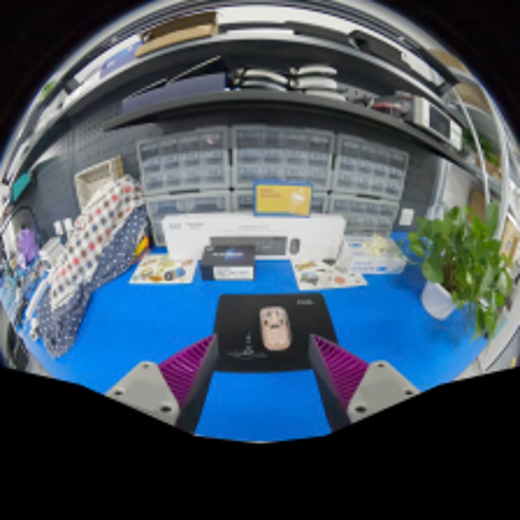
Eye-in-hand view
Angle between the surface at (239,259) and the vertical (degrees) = 86
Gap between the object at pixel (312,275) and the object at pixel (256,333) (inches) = 1.4
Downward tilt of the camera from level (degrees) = 36
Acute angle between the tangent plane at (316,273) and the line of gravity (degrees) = 89
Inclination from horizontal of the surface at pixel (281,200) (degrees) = 89
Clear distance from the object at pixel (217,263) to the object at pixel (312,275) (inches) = 4.6
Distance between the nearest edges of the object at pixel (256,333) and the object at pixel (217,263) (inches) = 2.2
